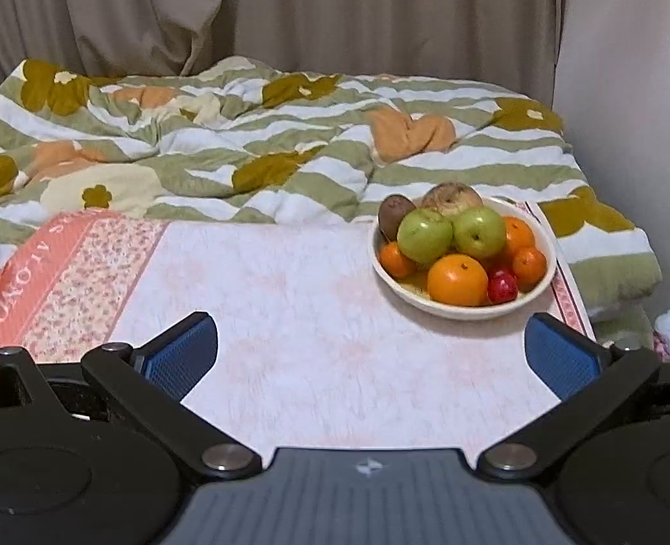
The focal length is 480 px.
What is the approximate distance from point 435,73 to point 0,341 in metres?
1.526

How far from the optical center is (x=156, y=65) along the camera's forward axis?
4.765 ft

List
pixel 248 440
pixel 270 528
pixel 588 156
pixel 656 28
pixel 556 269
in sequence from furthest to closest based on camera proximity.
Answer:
pixel 588 156 → pixel 656 28 → pixel 556 269 → pixel 248 440 → pixel 270 528

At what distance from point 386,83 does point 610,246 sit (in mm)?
936

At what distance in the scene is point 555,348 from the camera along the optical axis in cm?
11.3

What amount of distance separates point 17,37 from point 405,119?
1489 millimetres

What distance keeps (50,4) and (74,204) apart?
0.977 m

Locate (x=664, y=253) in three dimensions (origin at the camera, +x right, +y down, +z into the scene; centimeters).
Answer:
(71.0, -1.7, 87.2)

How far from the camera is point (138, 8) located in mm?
1317

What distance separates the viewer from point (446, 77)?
154.9 centimetres

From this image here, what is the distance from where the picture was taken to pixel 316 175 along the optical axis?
910 mm

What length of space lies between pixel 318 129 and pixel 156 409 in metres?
1.111

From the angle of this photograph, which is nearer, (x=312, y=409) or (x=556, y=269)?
(x=312, y=409)

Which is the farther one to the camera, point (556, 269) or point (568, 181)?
point (568, 181)

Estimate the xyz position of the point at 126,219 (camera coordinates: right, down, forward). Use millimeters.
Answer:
(-275, -62, 593)

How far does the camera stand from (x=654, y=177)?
2.912 ft

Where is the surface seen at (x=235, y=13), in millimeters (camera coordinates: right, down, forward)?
(-338, -831, 1397)

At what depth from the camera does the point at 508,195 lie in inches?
36.12

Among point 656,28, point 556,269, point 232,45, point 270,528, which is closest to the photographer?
point 270,528

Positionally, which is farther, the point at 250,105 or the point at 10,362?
the point at 250,105

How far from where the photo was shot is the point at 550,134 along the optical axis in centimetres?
107.6

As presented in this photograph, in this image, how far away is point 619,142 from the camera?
40.46 inches

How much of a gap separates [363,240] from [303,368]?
188mm
